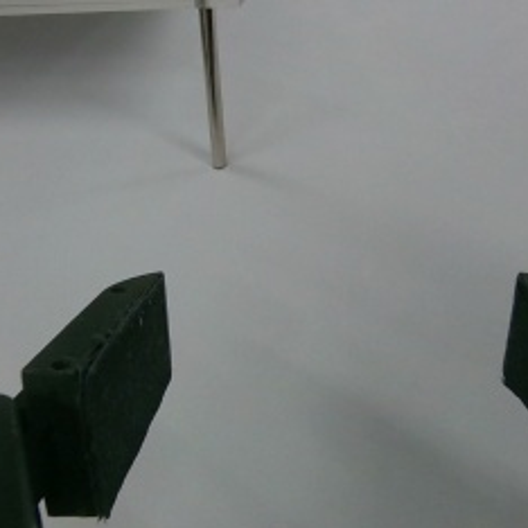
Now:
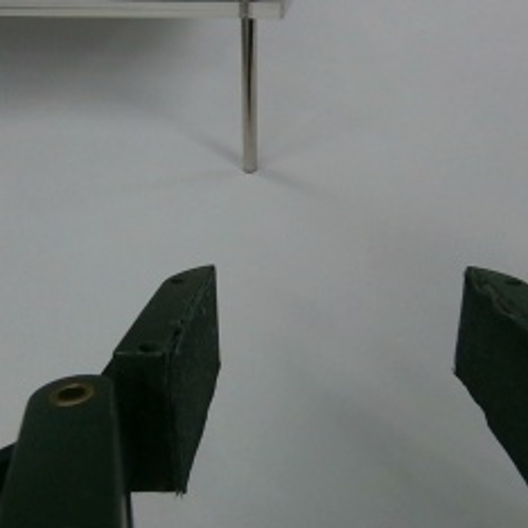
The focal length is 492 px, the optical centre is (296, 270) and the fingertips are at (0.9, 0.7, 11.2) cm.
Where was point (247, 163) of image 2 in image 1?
[216, 160]
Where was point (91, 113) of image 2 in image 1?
[57, 115]
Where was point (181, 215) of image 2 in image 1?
[148, 216]
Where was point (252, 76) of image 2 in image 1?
[215, 70]
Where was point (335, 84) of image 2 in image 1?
[304, 77]
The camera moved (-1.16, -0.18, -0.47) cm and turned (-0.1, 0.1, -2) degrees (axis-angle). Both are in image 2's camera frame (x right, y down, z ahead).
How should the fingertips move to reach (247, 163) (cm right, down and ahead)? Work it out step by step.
In image 1: (216, 160)
Lens distortion: small
Corrected for the turn = (216, 160) rotated by (0.1, -0.1, 2) degrees = (219, 156)
Parallax in x = 219 - 247 = -28 px
Pixels from centre = 219 - 296 = -77 px
Depth = (focal length * move right - pixels from centre * move ahead) / parallax = (492 * (-1.16) - (-77) * (-0.47)) / (-28) = (-570.72 - 36.19) / (-28) = -606.91 / (-28) = 21.7 cm
Right of the camera = (x - centre x) * depth / focal length = (247 - 296) * 21.7 / 492 = -2.2 cm
Down from the camera = (y - centre y) * depth / focal length = (163 - 270) * 21.7 / 492 = -4.7 cm
From the fingertips = (right, down, depth) - fingertips = (-2.2, -4.7, 21.7) - (0.9, 0.7, 11.2) = (-3.1, -5.4, 10.5) cm
Would closing now pinch that exact spot? no
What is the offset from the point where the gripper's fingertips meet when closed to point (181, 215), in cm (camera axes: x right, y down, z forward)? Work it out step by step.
In image 1: (148, 216)
Lens distortion: small
Corrected for the turn = (148, 216) rotated by (0.1, -0.1, 2) degrees = (149, 210)
Parallax in x = 149 - 181 = -32 px
Pixels from centre = 149 - 296 = -147 px
Depth = (focal length * move right - pixels from centre * move ahead) / parallax = (492 * (-1.16) - (-147) * (-0.47)) / (-32) = (-570.72 - 69.09) / (-32) = -639.81 / (-32) = 20.0 cm
Right of the camera = (x - centre x) * depth / focal length = (181 - 296) * 20.0 / 492 = -4.7 cm
Down from the camera = (y - centre y) * depth / focal length = (215 - 270) * 20.0 / 492 = -2.2 cm
From the fingertips = (right, down, depth) - fingertips = (-4.7, -2.2, 20.0) - (0.9, 0.7, 11.2) = (-5.6, -2.9, 8.8) cm
Would closing now pinch that exact spot? no
